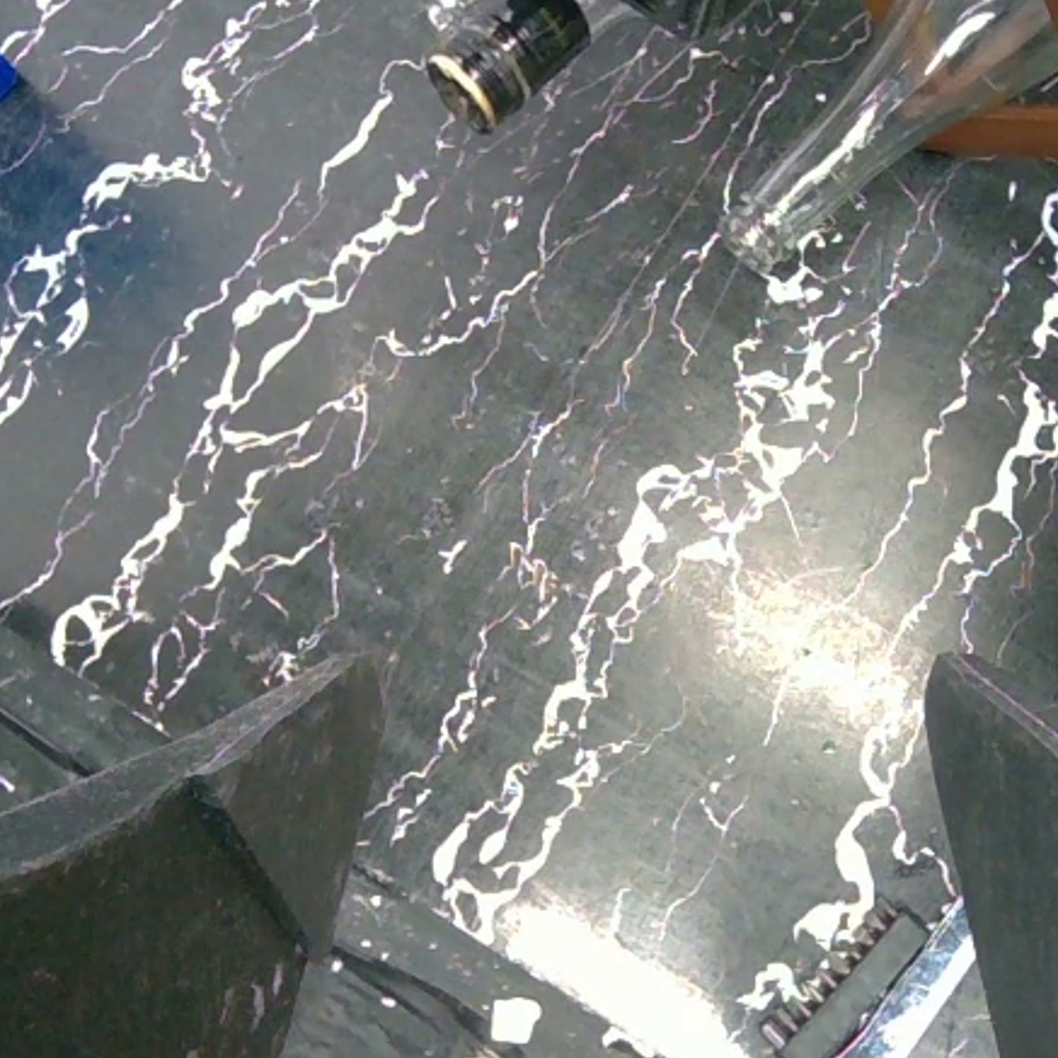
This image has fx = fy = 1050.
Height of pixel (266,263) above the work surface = 0.0 in
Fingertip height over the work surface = 12.0 in
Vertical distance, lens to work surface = 17.9 in
